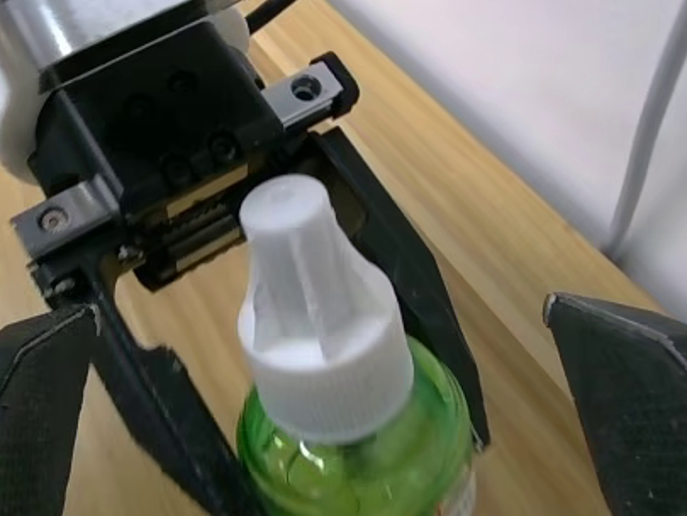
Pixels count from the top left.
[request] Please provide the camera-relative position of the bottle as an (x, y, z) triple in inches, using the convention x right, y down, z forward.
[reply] 0.6, 1.2, 4.6
